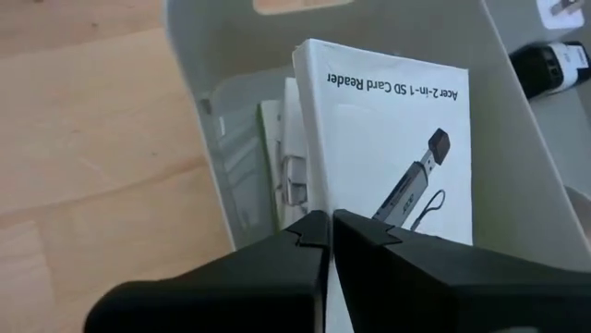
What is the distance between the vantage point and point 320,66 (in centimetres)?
10.8

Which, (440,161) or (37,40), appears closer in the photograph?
(440,161)

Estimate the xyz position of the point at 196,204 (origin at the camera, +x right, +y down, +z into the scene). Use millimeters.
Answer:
(-60, 21, 175)

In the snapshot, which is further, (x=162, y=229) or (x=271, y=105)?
(x=271, y=105)

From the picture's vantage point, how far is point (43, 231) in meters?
0.16

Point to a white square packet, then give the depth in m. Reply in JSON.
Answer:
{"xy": [392, 148], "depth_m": 0.117}

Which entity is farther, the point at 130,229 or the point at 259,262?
the point at 130,229

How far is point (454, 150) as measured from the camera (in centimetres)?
13.1

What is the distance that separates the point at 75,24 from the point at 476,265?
0.23 meters

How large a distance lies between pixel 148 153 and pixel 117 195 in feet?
0.10

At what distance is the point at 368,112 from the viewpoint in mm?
114

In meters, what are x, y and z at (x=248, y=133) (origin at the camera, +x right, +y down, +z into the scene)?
(-0.030, -0.022, 0.187)

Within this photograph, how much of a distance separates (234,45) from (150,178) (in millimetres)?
90

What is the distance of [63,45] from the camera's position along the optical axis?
0.580ft

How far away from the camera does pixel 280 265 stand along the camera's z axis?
5.1 centimetres

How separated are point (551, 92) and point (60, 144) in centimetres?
32.3

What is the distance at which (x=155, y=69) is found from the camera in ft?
0.61

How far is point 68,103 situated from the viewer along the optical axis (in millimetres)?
172
